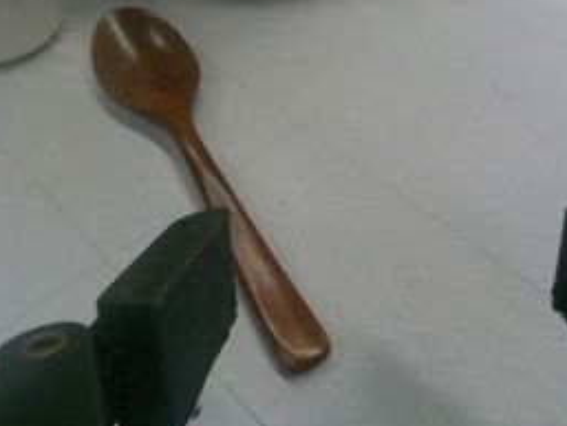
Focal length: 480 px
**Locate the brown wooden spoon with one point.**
(x=199, y=173)

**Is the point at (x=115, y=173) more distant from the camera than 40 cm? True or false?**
false

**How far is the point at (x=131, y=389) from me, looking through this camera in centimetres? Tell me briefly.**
Close to 7.1 cm.

